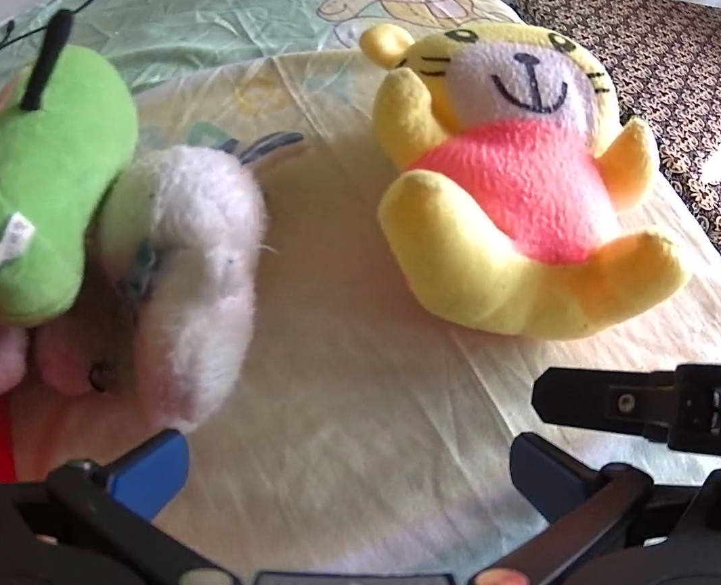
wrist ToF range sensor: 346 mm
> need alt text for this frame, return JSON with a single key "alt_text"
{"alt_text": "Soft toys lying on a pale printed sheet, seen from above a robot gripper"}
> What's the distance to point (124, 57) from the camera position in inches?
13.5 inches
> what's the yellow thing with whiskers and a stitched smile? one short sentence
It's a stuffed animal toy with a pink-red torso.
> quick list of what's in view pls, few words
plush toys, printed sheet, patterned fabric, gripper parts
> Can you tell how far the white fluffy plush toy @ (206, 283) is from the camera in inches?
6.4 inches
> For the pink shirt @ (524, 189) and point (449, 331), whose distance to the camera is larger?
Point (449, 331)
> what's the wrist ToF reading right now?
346 mm
